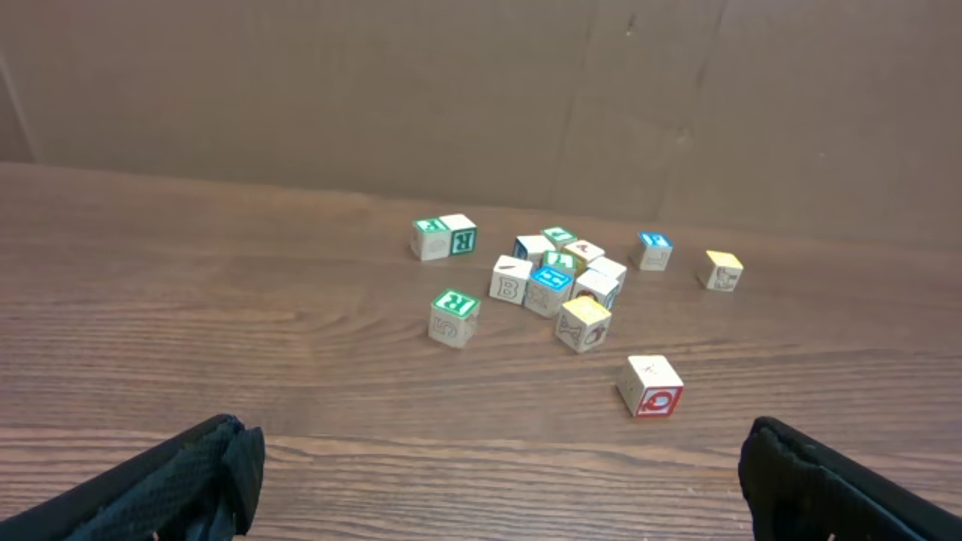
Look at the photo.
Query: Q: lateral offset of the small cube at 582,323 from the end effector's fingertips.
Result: right 7.7cm
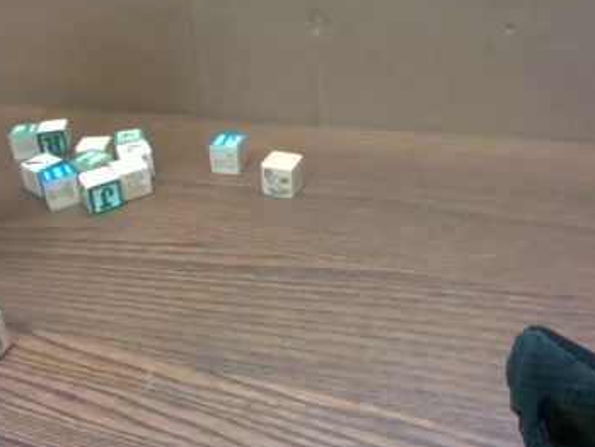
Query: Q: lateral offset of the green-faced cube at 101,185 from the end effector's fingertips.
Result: left 13.1cm
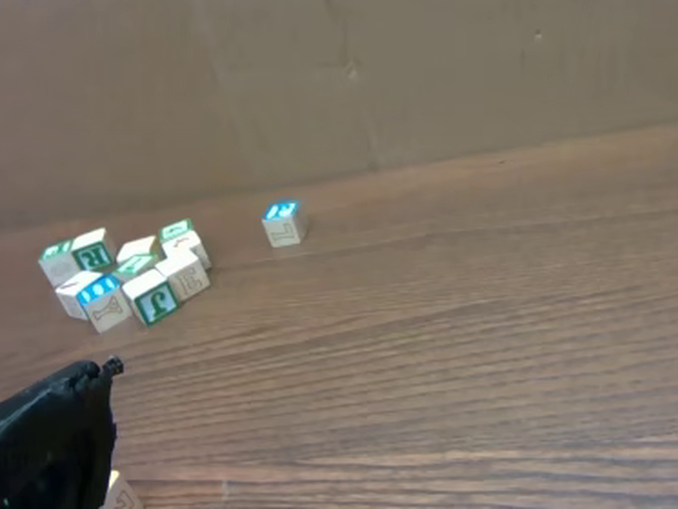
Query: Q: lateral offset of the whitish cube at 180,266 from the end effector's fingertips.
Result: left 20.3cm
